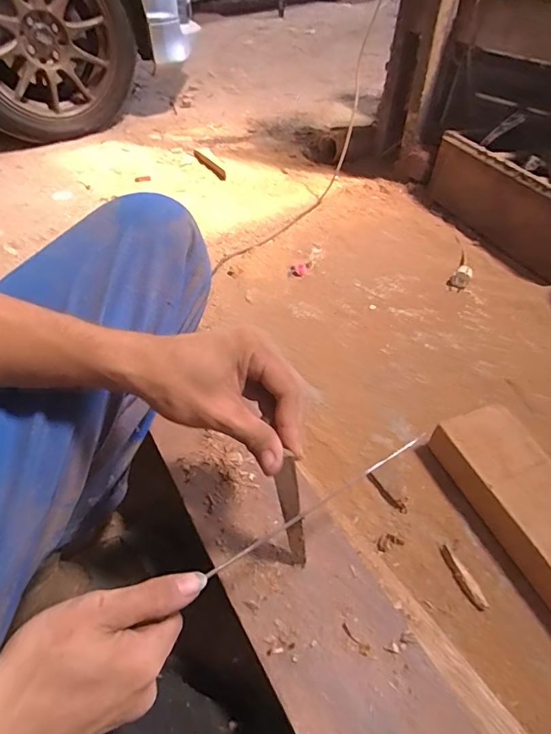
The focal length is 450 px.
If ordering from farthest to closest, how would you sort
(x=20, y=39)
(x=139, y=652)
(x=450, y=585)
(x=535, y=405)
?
(x=20, y=39) → (x=535, y=405) → (x=450, y=585) → (x=139, y=652)

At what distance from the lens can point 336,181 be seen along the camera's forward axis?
1.356 metres

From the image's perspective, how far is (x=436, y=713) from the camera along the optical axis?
0.315m

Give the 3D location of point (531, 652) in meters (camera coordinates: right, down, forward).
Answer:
(0.288, 0.321, 0.506)

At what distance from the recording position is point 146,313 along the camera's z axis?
14.11 inches

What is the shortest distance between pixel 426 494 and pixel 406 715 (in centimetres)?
34.6

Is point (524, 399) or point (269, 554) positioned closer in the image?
point (269, 554)

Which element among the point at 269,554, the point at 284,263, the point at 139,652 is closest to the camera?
the point at 139,652

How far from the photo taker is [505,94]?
129.5 cm

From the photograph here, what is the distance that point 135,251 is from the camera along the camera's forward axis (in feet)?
1.154

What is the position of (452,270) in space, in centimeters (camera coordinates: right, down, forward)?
(38.5, -21.0, 98.1)

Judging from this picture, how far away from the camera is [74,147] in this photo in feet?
5.436

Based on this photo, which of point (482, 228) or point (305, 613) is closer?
point (305, 613)

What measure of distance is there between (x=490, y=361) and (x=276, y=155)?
1098 millimetres

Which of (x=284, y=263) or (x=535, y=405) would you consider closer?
(x=535, y=405)

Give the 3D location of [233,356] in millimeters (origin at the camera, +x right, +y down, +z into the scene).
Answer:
(-27, -7, 288)

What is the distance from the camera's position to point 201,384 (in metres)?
0.284

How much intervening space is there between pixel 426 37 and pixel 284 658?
1.431 m

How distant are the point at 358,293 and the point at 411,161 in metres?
0.618

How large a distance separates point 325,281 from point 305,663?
30.85 inches

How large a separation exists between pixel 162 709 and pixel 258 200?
1233 mm

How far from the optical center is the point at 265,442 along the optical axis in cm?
28.9

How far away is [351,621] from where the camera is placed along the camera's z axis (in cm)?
35.3
